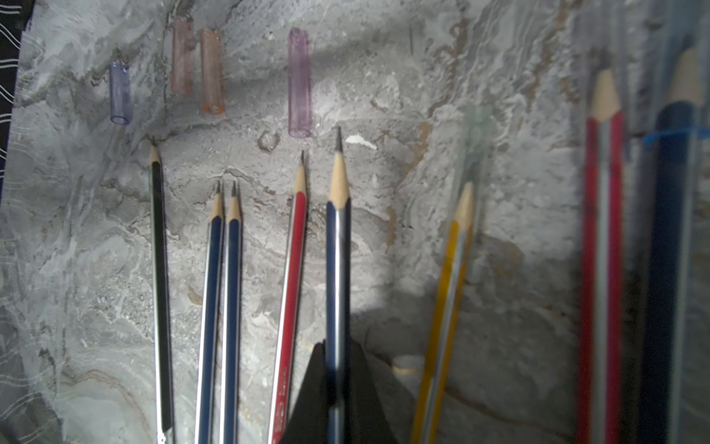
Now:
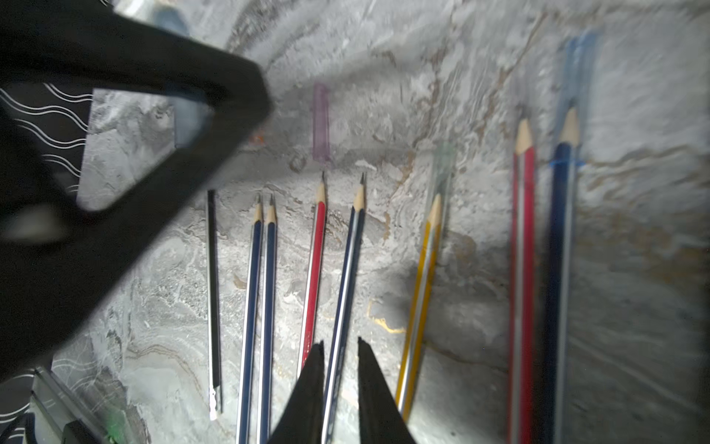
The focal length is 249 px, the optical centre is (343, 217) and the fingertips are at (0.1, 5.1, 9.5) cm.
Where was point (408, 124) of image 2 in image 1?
[421, 84]
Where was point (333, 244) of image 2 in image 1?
[317, 249]
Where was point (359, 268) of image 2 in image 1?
[352, 283]
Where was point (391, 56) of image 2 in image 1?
out of view
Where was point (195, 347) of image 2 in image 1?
[142, 375]
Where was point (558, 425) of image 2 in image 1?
out of view
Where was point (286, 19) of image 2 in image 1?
out of view
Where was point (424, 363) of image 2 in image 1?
[446, 418]
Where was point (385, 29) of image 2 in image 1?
out of view
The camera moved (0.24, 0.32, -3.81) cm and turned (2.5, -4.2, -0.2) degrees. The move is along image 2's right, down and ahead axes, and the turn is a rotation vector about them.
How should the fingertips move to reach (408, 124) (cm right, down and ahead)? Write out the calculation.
Same point in image 1: (421, 84)
Lens distortion: small
With the camera's turn undone = (421, 84) rotated by (-2.5, 4.2, 0.2) degrees = (440, 95)
Parallax in x = 440 - 408 = 32 px
Pixels from centre = 440 - 343 = 97 px
Depth = (focal length * move right - pixels from centre * move ahead) / parallax = (249 * 0.24 - 97 * (-3.81)) / 32 = (59.76 - (-369.57)) / 32 = 429.33 / 32 = 13.4 cm
Right of the camera ~ 3.5 cm
Down from the camera ~ -4.7 cm
Offset = (right, down, depth) - fingertips = (3.5, -4.7, 13.4) - (0.1, 5.1, 9.5) = (3.4, -9.8, 3.9) cm
Between the fingers? no
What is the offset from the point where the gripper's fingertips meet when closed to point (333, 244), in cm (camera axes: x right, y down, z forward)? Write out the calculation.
Same point in image 1: (317, 249)
Lens distortion: small
With the camera's turn undone = (317, 249) rotated by (-2.5, 4.2, 0.2) degrees = (335, 260)
Parallax in y = 260 - 244 = 16 px
Pixels from centre = 260 - 217 = 43 px
Depth = (focal length * move down - pixels from centre * move ahead) / parallax = (249 * 0.32 - 43 * (-3.81)) / 16 = (79.68 - (-163.83)) / 16 = 243.51 / 16 = 15.2 cm
Right of the camera = (x - centre x) * depth / focal length = (333 - 343) * 15.2 / 249 = -0.6 cm
Down from the camera = (y - centre y) * depth / focal length = (244 - 217) * 15.2 / 249 = 1.6 cm
Offset = (right, down, depth) - fingertips = (-0.6, 1.6, 15.2) - (0.1, 5.1, 9.5) = (-0.7, -3.5, 5.7) cm
Between the fingers? no
